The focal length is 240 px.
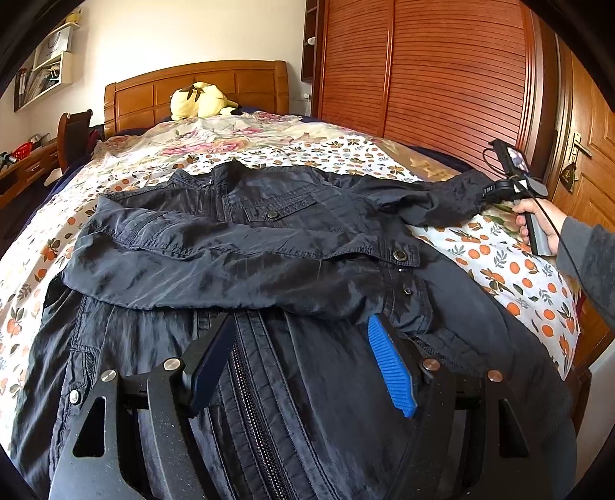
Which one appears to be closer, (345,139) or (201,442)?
(201,442)

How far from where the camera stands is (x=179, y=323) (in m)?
0.176

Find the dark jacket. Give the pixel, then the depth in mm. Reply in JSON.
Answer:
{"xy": [246, 246], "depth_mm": 259}

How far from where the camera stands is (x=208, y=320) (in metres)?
0.180

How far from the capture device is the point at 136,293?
0.644 ft

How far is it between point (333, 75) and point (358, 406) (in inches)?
63.27

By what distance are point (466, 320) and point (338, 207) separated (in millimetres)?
231

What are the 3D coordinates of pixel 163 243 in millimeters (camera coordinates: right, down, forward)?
(-165, -19, 251)

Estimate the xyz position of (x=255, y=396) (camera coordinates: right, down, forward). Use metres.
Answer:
(-0.029, 0.087, 0.130)

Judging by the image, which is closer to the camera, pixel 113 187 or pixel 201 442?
pixel 201 442

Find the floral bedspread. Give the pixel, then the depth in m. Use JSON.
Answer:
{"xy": [346, 154], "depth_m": 0.649}

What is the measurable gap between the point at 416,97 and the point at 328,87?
28.99 inches

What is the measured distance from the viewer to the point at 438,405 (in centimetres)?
5.2

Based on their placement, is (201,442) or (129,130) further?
(129,130)

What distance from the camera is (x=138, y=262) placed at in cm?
23.1

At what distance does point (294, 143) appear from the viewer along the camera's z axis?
0.758 m

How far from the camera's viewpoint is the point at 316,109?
4.559ft

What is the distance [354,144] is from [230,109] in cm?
97.1

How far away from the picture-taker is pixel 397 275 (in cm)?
21.5
